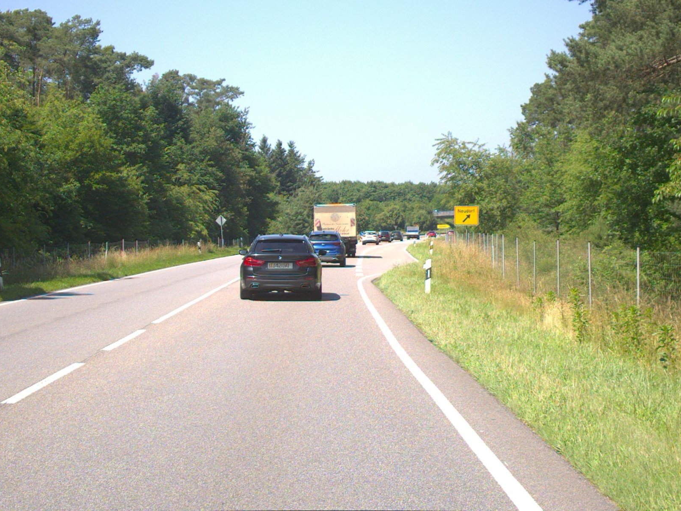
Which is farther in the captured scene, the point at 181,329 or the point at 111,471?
the point at 181,329

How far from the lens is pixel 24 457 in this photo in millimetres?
9821

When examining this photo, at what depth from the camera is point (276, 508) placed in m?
8.15

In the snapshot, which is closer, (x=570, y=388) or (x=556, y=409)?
(x=556, y=409)

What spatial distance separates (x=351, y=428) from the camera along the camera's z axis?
37.5 feet

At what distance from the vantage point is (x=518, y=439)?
10.9 m

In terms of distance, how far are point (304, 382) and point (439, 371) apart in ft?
6.34

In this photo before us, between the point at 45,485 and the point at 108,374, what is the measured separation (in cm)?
682

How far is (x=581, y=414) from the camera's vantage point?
11096mm

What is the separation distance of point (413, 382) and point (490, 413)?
2606 millimetres

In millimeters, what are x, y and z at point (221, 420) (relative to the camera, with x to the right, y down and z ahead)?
(-963, 1334, 11866)

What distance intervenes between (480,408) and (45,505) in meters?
5.51

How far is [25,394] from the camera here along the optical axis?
13.5 m

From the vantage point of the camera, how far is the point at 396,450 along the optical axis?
34.2 ft

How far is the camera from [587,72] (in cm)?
3209

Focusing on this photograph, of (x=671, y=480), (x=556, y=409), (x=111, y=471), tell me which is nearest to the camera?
(x=671, y=480)

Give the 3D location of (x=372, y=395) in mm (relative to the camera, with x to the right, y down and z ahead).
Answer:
(306, 1323, 13848)

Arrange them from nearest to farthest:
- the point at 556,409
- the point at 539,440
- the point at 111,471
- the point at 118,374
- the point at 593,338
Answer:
the point at 111,471 < the point at 539,440 < the point at 556,409 < the point at 118,374 < the point at 593,338

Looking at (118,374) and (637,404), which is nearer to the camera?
(637,404)

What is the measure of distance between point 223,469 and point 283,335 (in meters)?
11.9

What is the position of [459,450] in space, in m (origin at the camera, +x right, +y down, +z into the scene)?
(0.84, 1.37, 10.33)

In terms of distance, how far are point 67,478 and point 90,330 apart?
535 inches

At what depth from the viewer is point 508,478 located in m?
9.16
